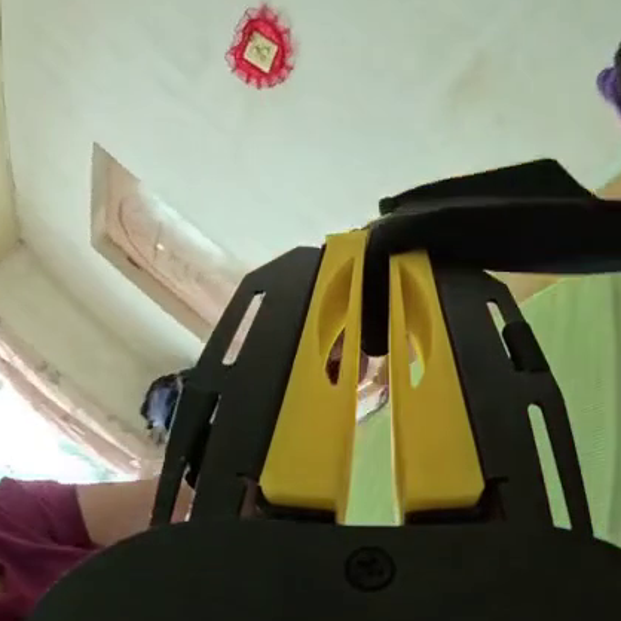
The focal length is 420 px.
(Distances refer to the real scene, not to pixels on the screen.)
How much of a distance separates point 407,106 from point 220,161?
0.960m

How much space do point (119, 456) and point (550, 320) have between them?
530.6 centimetres

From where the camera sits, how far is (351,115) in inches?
53.34

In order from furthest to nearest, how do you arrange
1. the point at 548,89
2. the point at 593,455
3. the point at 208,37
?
the point at 208,37 > the point at 548,89 > the point at 593,455

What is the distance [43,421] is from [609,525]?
19.659 ft

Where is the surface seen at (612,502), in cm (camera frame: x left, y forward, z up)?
(-43.7, 49.2, -31.0)

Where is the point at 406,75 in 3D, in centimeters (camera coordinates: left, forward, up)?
(-28.6, 114.8, 73.6)

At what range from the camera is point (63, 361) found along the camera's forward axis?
5051 mm

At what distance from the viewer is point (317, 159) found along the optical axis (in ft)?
5.196

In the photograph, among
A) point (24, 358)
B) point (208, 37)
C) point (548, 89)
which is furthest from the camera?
point (24, 358)

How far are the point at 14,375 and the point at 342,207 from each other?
17.759 ft

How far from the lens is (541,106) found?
101.3 cm

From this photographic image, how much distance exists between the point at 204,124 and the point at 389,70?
0.912 m

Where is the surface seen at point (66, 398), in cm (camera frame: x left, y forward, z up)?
(312.5, 489.7, -118.3)

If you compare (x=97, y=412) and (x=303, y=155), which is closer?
(x=303, y=155)

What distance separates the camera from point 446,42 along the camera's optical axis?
3.303 ft

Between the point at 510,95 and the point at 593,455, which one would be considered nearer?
the point at 593,455

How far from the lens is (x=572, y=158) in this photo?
1083mm

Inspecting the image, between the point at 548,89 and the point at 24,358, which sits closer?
the point at 548,89

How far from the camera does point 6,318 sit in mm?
4942

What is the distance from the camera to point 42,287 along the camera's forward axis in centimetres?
529.0

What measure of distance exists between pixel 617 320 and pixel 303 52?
1.245 meters

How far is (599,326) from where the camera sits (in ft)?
2.557
